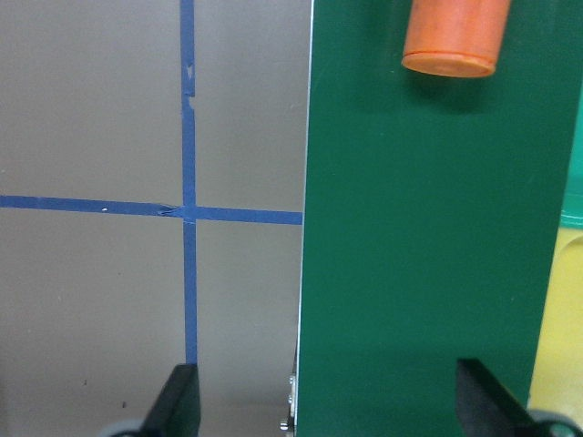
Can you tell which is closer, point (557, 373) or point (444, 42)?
point (444, 42)

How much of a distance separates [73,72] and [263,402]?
0.304m

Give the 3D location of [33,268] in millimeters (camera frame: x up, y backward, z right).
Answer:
(-41, -351, -216)

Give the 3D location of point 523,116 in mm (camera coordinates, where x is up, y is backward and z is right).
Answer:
(57, -234, 127)

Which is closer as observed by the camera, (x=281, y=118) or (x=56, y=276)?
(x=281, y=118)

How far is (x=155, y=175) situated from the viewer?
0.327 m

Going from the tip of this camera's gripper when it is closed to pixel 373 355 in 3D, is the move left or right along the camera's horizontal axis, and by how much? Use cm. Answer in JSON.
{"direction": "right", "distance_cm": 3.9}

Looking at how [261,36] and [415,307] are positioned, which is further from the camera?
[261,36]

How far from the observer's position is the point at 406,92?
235 millimetres

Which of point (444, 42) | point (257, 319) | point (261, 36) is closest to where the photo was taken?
point (444, 42)

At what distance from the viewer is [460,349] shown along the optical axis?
0.265 m

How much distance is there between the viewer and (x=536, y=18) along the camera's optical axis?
22.4 centimetres

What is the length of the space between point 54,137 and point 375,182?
9.83 inches

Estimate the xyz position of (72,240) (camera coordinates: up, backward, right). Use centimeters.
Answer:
(-1.8, -34.4, -17.9)

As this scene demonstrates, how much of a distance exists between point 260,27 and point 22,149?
20.8 cm

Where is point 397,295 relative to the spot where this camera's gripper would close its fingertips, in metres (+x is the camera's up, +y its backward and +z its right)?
(0.010, -0.100, 0.052)

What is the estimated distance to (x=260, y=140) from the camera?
1.034 ft

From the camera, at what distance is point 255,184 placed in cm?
32.2

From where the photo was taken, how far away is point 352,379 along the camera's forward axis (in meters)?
0.273

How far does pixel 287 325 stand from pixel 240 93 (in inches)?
7.29

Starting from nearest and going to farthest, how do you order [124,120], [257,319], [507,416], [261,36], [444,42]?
[507,416]
[444,42]
[261,36]
[124,120]
[257,319]

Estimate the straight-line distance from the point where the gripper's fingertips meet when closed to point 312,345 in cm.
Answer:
11.1

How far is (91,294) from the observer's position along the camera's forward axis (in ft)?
1.157

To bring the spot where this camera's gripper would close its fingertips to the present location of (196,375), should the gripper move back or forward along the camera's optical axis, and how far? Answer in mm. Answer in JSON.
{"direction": "back", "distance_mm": 19}

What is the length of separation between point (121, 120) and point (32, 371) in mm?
238

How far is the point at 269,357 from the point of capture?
35.3 cm

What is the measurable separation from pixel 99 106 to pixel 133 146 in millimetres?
38
